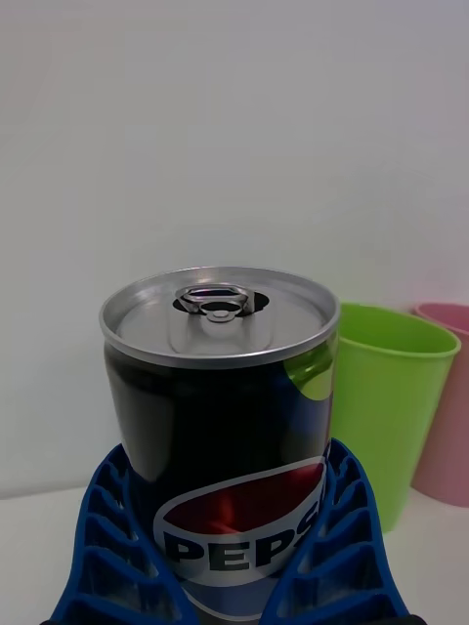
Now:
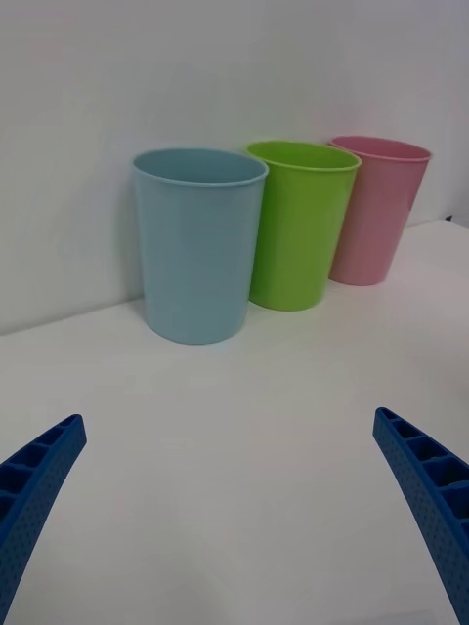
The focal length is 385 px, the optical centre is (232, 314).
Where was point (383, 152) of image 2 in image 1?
out of view
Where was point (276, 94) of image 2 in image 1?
[348, 253]
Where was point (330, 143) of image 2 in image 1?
[416, 311]
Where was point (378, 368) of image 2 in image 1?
out of view
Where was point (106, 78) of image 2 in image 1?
[143, 226]
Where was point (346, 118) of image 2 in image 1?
[437, 284]
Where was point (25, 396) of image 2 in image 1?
out of view
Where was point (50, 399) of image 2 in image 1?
out of view
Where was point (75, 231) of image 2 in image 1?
[78, 388]
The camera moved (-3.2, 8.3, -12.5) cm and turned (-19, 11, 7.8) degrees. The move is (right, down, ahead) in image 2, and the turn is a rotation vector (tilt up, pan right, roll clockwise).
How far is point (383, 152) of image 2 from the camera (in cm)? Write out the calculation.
Same point in image 1: out of view, so can't triangulate
Estimated depth ≈ 69.6 cm
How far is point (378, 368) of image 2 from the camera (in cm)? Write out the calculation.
Same point in image 1: out of view, so can't triangulate
Estimated depth ≈ 50.7 cm
